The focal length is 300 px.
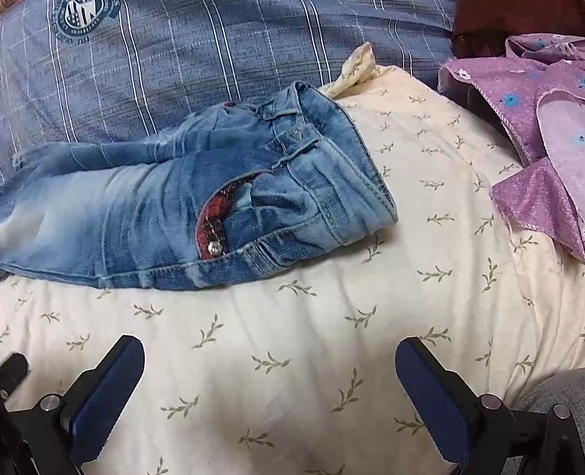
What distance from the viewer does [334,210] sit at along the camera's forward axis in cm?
19.0

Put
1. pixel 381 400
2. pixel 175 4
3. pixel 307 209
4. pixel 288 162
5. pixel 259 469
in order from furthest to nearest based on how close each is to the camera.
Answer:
pixel 175 4
pixel 288 162
pixel 307 209
pixel 381 400
pixel 259 469

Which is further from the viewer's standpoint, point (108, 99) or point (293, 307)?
point (108, 99)

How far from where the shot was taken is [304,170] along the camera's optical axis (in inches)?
8.85

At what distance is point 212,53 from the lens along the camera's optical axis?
429mm

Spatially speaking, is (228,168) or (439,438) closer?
(439,438)

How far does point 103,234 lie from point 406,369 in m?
0.245

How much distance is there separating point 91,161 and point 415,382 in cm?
42.4

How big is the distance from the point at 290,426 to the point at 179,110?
489 millimetres

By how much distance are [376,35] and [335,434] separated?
0.557m

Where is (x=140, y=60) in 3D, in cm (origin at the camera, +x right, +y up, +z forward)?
(-25.5, 31.3, 41.4)

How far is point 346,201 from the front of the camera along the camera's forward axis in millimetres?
189

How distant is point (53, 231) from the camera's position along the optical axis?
0.876 feet

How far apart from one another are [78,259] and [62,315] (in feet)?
0.193

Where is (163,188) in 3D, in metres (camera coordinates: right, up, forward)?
(-0.112, 0.044, 0.246)

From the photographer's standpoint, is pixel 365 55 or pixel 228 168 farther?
pixel 365 55

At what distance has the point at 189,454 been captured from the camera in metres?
0.136

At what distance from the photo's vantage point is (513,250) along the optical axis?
0.665ft

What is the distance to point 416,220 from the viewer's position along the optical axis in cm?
23.9

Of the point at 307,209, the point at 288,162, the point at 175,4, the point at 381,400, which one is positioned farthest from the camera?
the point at 175,4

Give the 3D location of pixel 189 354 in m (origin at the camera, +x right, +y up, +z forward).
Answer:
(-0.067, -0.077, 0.181)

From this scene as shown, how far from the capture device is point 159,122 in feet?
1.517

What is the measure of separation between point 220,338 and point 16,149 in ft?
1.985
